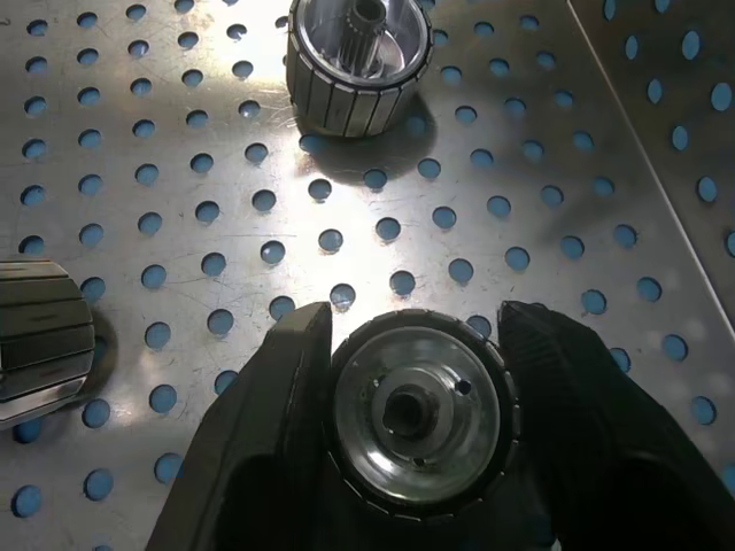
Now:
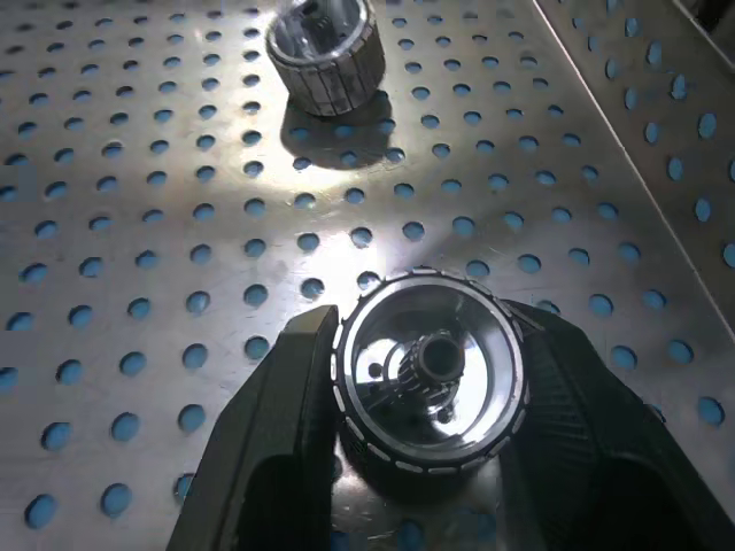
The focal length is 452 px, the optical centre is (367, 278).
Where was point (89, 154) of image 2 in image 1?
out of view
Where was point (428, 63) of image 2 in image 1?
out of view
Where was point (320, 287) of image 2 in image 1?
[240, 28]
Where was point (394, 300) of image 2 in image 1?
moved
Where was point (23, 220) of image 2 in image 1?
out of view
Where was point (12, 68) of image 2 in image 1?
out of view
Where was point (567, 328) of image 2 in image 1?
on the gripper
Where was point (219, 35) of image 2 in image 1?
out of view
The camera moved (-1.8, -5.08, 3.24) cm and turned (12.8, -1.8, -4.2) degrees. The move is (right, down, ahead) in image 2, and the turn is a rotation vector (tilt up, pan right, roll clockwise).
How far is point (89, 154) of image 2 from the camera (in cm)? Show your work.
Match in image 1: out of view, so can't triangulate
Estimated depth ≈ 14.7 cm
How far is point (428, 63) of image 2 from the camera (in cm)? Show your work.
Match in image 1: out of view, so can't triangulate
Estimated depth ≈ 16.5 cm
